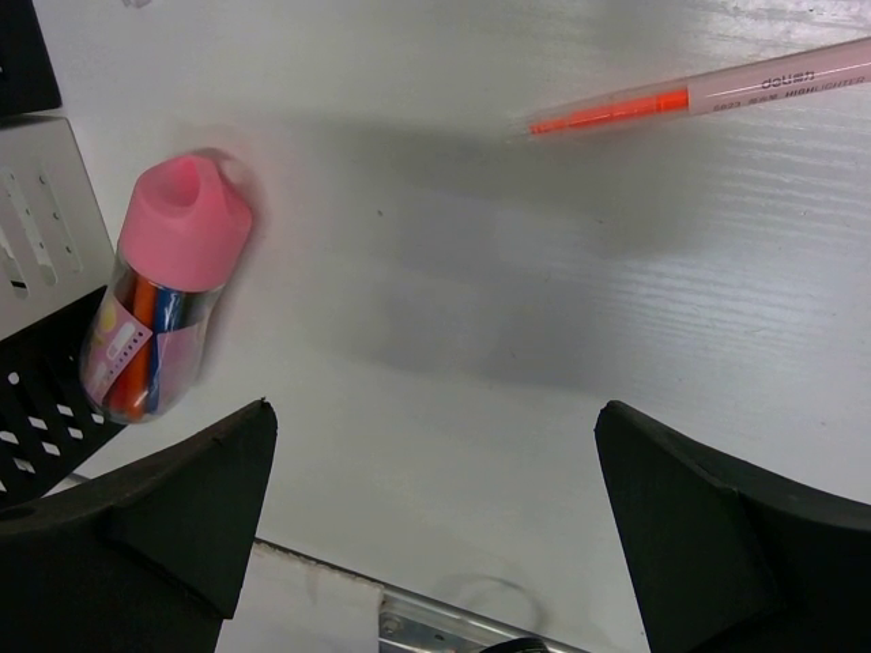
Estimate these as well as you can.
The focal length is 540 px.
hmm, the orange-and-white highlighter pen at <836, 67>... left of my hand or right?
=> Right
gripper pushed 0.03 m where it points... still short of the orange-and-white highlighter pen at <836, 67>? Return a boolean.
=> True
